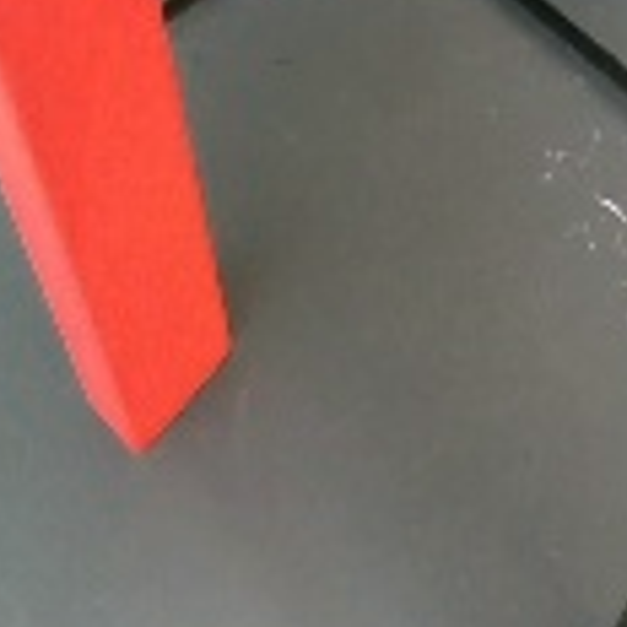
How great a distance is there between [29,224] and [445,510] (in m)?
0.128

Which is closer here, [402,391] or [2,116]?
[2,116]

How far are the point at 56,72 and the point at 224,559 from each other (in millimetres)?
116

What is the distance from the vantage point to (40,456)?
0.270 metres

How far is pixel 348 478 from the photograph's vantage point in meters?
0.257

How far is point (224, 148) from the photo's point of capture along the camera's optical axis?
0.324 meters

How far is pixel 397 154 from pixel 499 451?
100 mm

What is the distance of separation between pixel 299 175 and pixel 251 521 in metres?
0.103

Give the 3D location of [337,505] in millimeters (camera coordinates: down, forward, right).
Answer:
(42, 253, 8)

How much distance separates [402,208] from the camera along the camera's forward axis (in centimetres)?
30.3

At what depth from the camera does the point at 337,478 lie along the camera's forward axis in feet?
0.843

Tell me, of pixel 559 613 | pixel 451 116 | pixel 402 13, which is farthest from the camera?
pixel 402 13

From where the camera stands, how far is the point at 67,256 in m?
0.209

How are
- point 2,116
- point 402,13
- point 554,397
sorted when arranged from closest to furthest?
point 2,116 → point 554,397 → point 402,13

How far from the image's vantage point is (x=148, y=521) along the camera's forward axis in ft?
0.843

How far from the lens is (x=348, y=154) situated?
12.47 inches

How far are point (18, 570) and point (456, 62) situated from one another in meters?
0.208

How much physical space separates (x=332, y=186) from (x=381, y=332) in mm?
52

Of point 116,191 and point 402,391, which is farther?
point 402,391

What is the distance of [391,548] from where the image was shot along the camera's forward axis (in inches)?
9.67

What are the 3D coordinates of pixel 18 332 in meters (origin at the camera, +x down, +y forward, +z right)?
(0.004, 0.292, -0.096)

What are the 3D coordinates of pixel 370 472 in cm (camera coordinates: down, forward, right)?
(3.6, 25.7, 1.8)

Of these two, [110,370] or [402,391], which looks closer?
[110,370]
